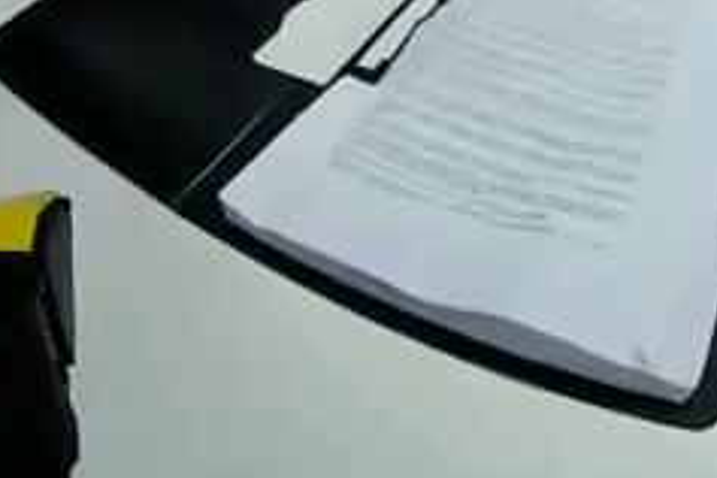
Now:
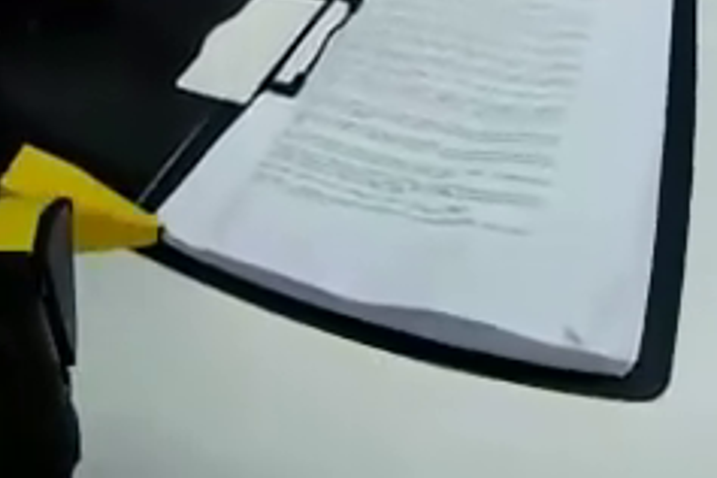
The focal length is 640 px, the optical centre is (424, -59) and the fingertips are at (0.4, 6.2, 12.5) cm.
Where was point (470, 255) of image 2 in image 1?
[546, 264]
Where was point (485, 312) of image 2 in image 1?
[556, 325]
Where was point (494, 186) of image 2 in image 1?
[574, 196]
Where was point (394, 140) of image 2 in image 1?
[476, 139]
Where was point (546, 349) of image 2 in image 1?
[611, 368]
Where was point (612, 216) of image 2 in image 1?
[688, 238]
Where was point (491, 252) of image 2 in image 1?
[567, 263]
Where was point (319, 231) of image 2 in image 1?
[393, 224]
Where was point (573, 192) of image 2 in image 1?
[652, 210]
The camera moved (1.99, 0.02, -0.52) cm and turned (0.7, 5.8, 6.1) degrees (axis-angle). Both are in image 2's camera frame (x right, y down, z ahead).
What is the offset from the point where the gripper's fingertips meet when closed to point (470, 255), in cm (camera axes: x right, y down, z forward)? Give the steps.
Match in image 1: (546, 264)
Lens distortion: too large to triangulate
Depth ≈ 23.5 cm
Right of the camera ≈ 1.8 cm
Down from the camera ≈ 12.7 cm
From the fingertips = (right, down, depth) - fingertips = (1.8, 12.7, 23.5) - (0.4, 6.2, 12.5) = (1.4, 6.5, 11.0) cm
Would closing now pinch that exact spot? no
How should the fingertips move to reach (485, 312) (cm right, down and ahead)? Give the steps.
Match in image 1: (556, 325)
Lens distortion: too large to triangulate
Depth ≈ 21.0 cm
Right of the camera ≈ 2.3 cm
Down from the camera ≈ 13.9 cm
From the fingertips = (right, down, depth) - fingertips = (2.3, 13.9, 21.0) - (0.4, 6.2, 12.5) = (1.9, 7.7, 8.5) cm
Would closing now pinch that exact spot? no
